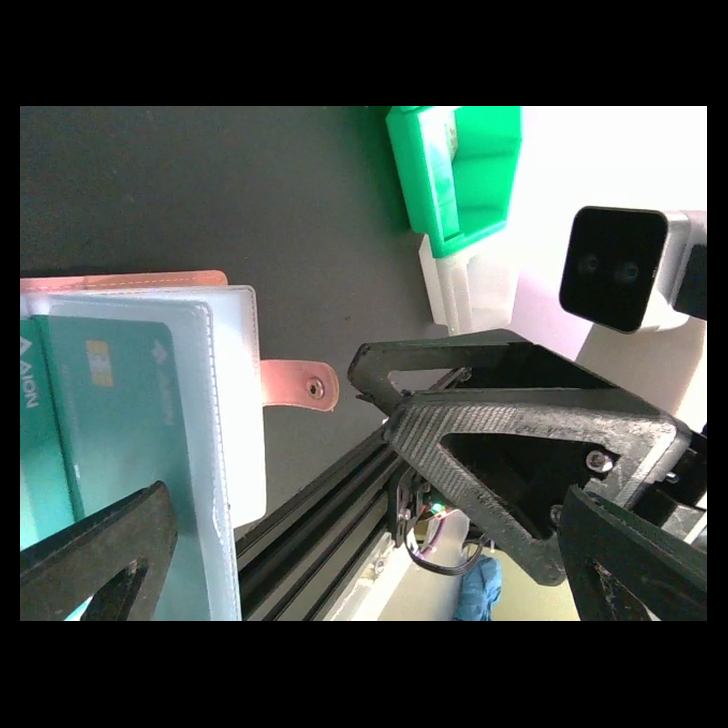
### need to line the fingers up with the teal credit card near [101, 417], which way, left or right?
Left

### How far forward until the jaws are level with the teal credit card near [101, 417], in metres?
0.011 m

